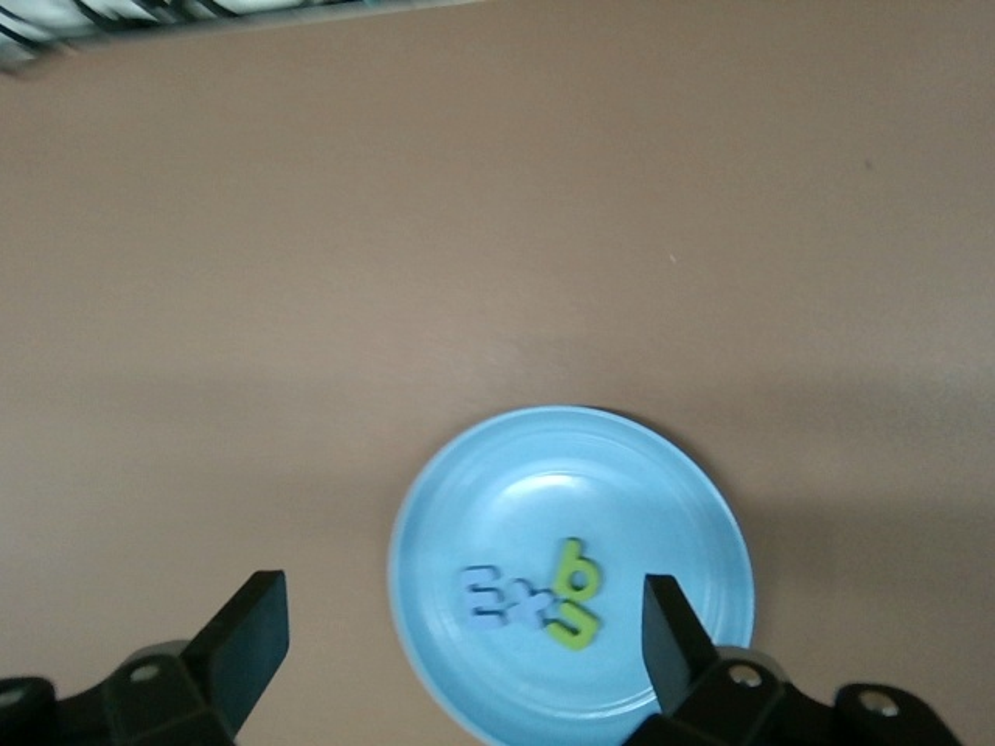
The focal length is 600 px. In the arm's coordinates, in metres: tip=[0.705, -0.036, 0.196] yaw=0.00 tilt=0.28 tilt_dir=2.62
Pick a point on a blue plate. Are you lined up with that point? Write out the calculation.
Blue plate: at (534, 527)
Going straight down, the gripper lands at: (566, 503)
Gap right in the picture ≈ -0.020 m
Gap up in the picture ≈ -0.014 m
Picture right, in the arm's axes = (cos(yaw), sin(yaw)) = (cos(0.00), sin(0.00)) = (1.000, 0.000)
Picture up, in the arm's axes = (-sin(yaw), cos(yaw)) = (0.000, 1.000)
Move = gap right · picture right + gap up · picture up = -0.020 · (1.000, 0.000) + (-0.014) · (0.000, 1.000) = (-0.020, -0.014) m
New position = tip + move = (0.705, -0.036) + (-0.020, -0.014) = (0.685, -0.050) m
Length of the move = √((-0.020)² + (-0.014)²) = 0.024 m
Lined up (within 0.02 m)? 0.024 ≥ 0.02, so no
